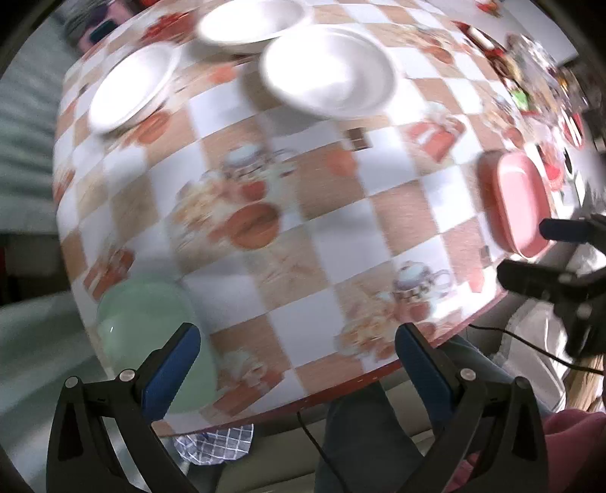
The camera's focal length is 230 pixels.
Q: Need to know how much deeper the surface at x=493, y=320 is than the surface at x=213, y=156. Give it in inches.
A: Roughly 20.2 inches farther from the camera.
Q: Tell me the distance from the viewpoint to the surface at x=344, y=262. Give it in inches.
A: Estimated at 8.0 inches.
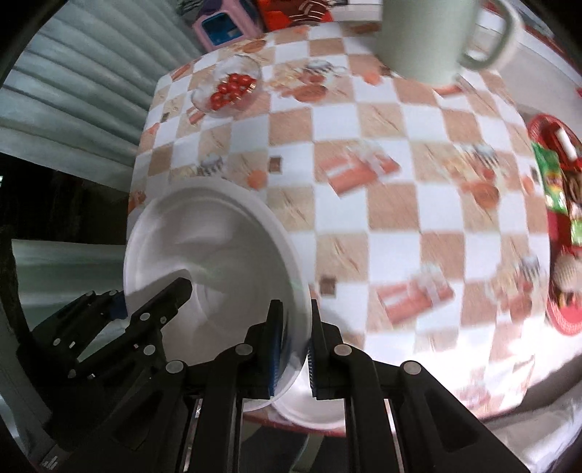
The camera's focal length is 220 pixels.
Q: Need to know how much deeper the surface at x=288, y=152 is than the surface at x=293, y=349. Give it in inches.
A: Roughly 6.6 inches farther from the camera.
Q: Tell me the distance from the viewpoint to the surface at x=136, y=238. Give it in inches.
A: Estimated at 5.6 inches.
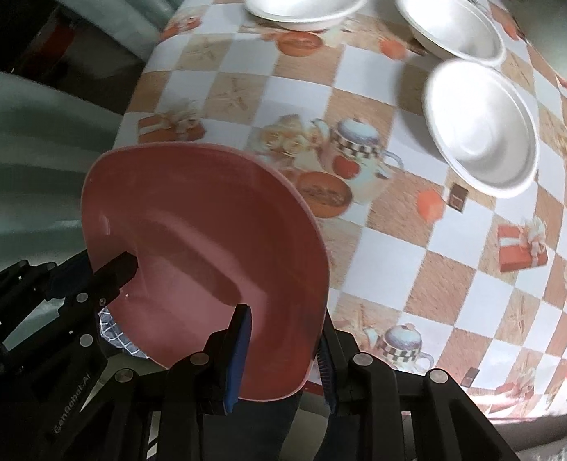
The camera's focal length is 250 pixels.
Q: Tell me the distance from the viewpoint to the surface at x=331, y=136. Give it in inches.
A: Estimated at 8.5 inches.
